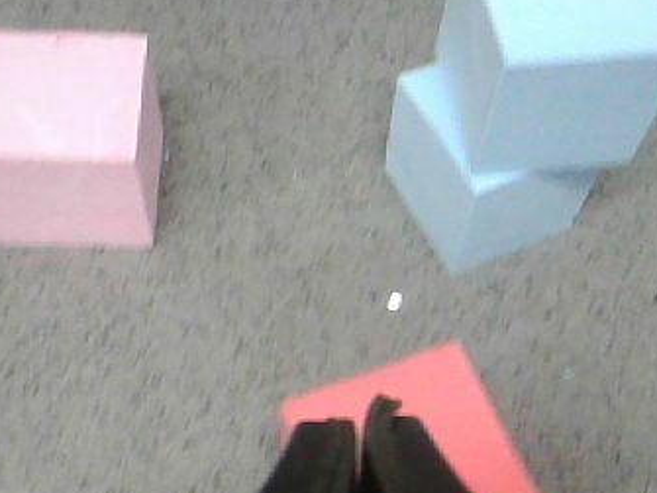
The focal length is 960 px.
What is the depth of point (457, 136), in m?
0.35
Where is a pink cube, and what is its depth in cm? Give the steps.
Position in the image: (55, 154)
Opposite edges: (54, 245), (60, 33)
Apparent span = √((60 - 54)² + (245 - 33)²) = 212 px
Actual span ≈ 8.1 cm
Depth = focal length × actual span / apparent span = 960 × 8.1 / 212 = 36.7 cm
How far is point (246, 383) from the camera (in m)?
0.36
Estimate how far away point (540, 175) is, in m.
0.35
